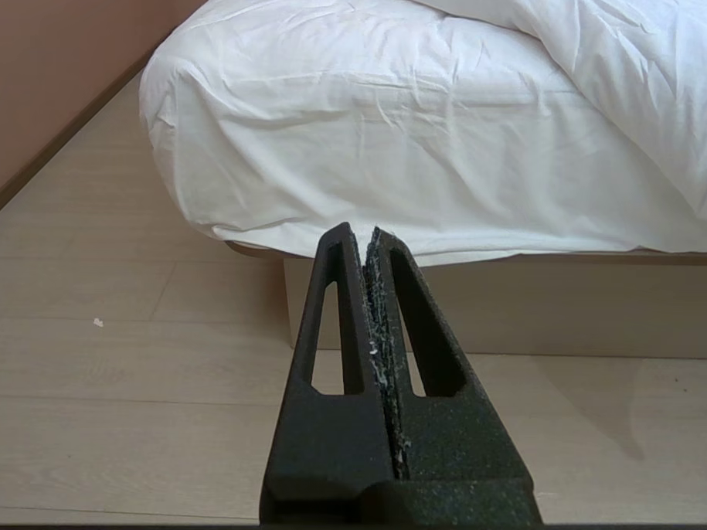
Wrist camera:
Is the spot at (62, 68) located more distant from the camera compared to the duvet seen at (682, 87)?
Yep

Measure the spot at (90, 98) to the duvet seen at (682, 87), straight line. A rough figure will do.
186 cm

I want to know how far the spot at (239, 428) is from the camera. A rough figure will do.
83 cm

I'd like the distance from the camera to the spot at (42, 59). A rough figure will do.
150 cm

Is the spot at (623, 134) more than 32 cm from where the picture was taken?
Yep

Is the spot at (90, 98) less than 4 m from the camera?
Yep

